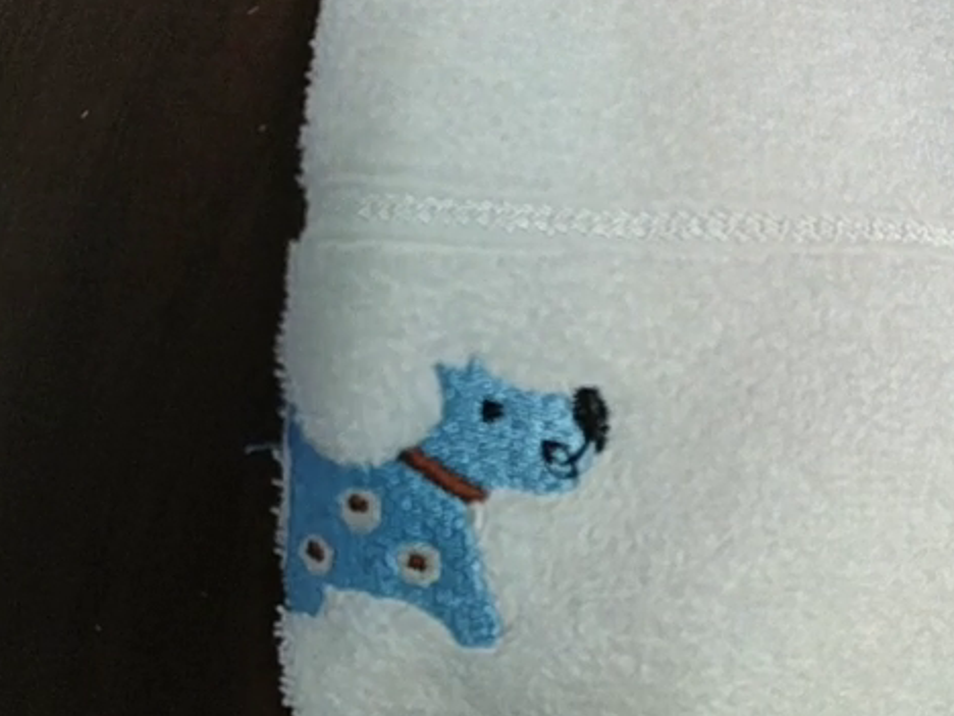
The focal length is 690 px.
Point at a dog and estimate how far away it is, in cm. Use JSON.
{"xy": [386, 529], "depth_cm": 8.3}
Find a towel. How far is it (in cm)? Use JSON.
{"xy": [687, 345], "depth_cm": 8.0}
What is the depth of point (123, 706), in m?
0.111
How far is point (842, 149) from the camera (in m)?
0.075
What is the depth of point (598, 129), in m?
0.082
